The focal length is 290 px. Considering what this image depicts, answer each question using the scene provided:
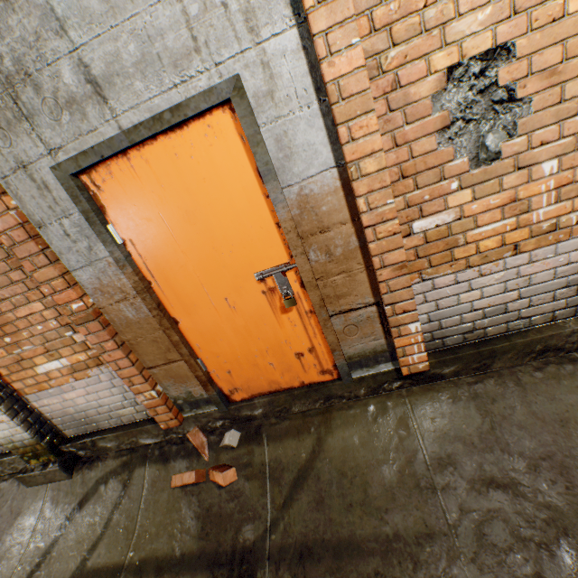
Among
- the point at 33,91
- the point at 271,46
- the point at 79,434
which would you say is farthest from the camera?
the point at 79,434

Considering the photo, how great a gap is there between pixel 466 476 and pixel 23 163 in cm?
347

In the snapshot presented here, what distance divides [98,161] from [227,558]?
9.28ft

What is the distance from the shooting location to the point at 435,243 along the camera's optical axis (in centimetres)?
192

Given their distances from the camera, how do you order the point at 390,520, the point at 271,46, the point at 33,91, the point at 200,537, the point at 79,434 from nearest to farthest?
the point at 271,46 → the point at 33,91 → the point at 390,520 → the point at 200,537 → the point at 79,434

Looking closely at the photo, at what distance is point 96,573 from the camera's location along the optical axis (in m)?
2.36

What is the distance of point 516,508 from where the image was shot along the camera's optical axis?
69.7 inches

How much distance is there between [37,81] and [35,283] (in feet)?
4.63

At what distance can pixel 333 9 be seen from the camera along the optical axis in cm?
128

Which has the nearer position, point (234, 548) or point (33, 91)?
point (33, 91)

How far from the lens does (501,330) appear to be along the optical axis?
87.0 inches

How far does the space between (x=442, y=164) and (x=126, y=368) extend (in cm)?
272

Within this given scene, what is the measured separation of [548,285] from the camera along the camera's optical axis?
2020 millimetres

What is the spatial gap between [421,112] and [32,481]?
4.83 m

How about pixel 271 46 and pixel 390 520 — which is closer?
pixel 271 46

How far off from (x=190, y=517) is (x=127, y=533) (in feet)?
2.04

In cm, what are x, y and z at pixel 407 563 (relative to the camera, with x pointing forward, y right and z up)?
(176, 72, -167)

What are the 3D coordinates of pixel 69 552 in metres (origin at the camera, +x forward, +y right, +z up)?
(2.57, -1.95, -2.34)

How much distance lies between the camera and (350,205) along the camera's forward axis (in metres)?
1.75

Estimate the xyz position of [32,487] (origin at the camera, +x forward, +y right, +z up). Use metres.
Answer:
(3.12, -2.76, -2.14)

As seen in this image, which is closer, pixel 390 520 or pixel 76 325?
pixel 390 520

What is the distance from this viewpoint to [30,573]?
2.56 metres

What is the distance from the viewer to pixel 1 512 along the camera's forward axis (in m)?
3.10
